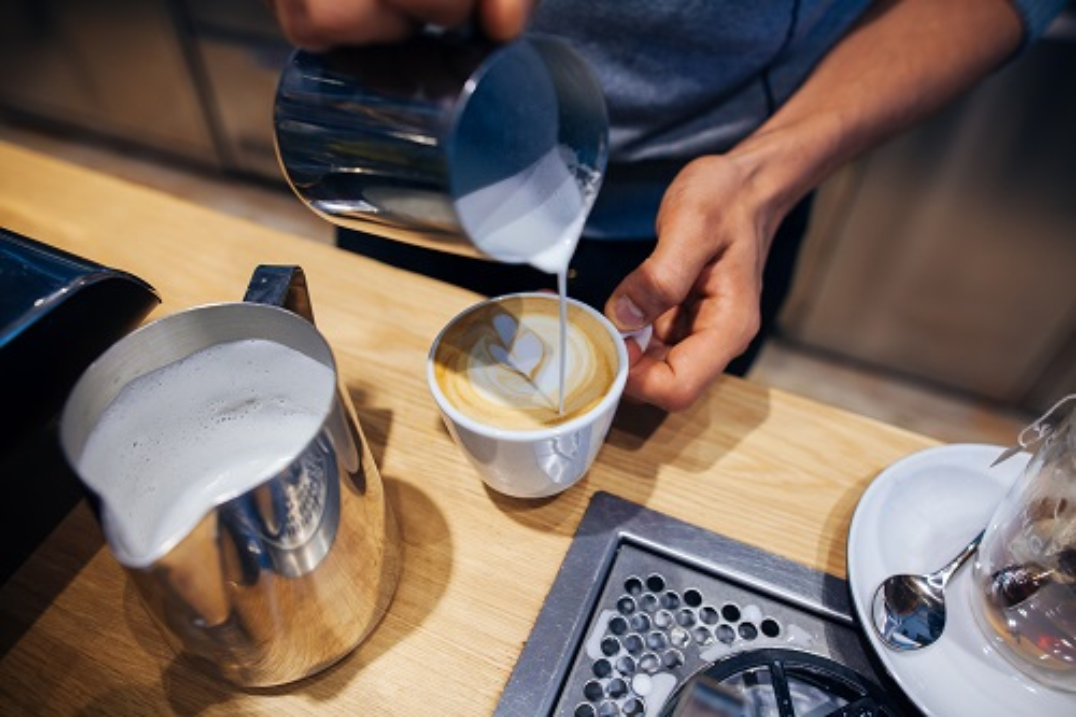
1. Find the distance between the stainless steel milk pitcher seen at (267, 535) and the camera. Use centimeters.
33.5 centimeters
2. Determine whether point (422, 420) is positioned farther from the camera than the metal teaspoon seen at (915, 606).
Yes
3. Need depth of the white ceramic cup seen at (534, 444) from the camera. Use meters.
0.407 meters
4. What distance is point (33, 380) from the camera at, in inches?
15.7 inches
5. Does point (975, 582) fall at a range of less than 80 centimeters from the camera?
Yes
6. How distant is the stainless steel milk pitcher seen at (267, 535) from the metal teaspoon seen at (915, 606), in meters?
0.260 meters
